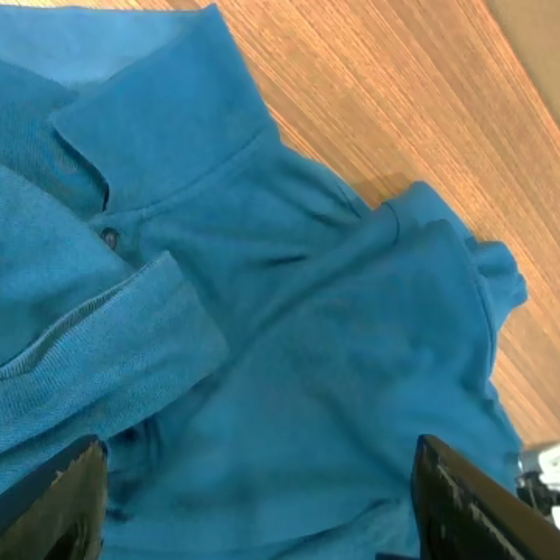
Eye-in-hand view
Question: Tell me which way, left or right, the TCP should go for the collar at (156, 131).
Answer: left

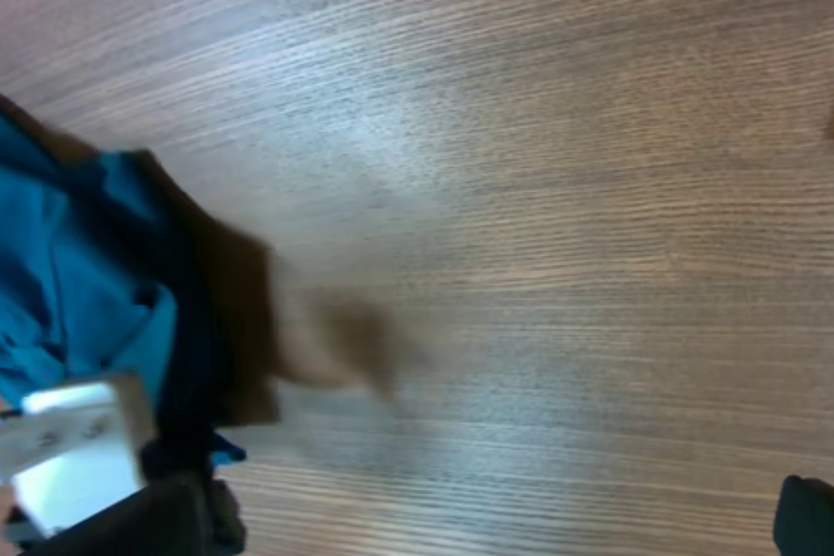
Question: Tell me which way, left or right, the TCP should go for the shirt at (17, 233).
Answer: left

